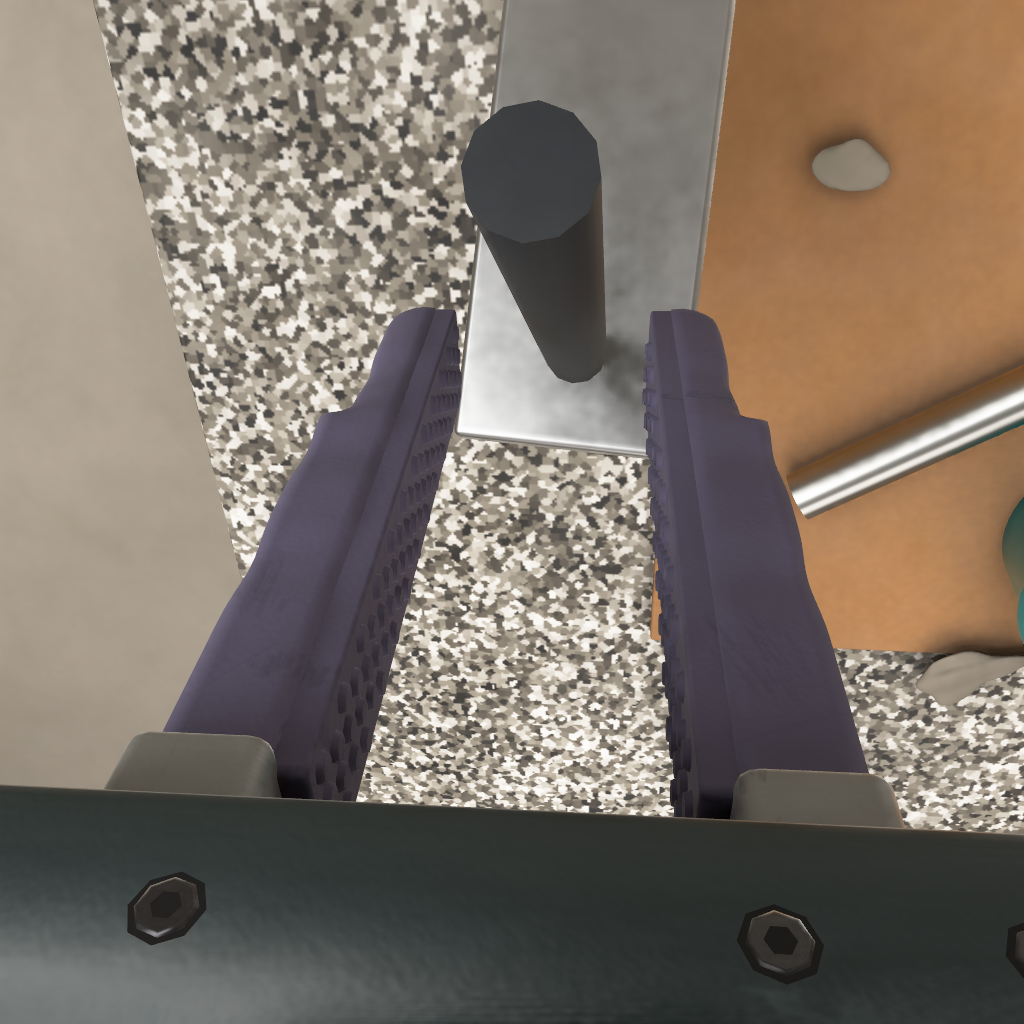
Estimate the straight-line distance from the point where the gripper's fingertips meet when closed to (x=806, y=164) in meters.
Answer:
0.234

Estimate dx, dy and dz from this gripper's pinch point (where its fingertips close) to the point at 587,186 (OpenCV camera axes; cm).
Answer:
(0.1, -0.9, -5.9)

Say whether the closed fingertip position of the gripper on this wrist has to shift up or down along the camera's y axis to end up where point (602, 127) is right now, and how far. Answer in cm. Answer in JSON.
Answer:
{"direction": "up", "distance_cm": 7.2}

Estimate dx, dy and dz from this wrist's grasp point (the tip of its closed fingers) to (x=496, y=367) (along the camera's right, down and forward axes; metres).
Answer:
(-0.011, -0.011, 0.085)

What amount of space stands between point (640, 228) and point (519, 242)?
148 mm

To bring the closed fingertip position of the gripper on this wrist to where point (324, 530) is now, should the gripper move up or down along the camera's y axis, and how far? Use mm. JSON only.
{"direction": "down", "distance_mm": 30}

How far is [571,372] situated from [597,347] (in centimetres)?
2.1

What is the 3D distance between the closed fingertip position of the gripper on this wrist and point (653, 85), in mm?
118

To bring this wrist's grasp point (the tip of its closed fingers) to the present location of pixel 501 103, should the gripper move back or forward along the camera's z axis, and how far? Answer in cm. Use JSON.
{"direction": "forward", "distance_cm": 8.4}

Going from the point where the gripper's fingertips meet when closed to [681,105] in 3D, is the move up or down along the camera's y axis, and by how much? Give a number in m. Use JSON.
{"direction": "up", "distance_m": 0.077}

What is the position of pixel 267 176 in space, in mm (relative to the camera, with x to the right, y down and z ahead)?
(-99, -136, 386)

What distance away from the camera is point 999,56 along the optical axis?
1.066 ft

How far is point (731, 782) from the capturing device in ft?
0.258

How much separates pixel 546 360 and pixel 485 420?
2.8 centimetres

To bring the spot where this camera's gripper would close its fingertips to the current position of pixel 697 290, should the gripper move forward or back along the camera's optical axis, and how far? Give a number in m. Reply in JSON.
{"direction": "forward", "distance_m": 0.080}

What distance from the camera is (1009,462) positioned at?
41.3cm

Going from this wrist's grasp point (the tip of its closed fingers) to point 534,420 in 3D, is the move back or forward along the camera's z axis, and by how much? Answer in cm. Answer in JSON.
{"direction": "forward", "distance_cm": 8.5}

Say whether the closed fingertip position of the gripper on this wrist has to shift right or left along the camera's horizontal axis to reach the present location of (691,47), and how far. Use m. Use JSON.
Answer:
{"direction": "right", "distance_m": 0.039}

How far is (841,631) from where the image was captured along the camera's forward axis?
477 millimetres

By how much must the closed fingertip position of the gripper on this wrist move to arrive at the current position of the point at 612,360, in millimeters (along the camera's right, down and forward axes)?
(19, -12, 82)
